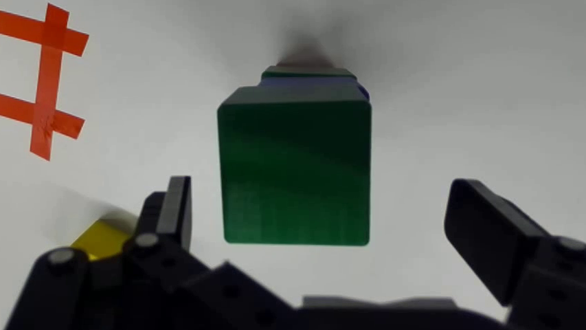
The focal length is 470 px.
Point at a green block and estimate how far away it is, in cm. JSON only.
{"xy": [291, 128], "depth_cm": 15.1}
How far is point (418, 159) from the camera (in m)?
0.35
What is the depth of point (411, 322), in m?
0.08
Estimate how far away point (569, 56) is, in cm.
31.6
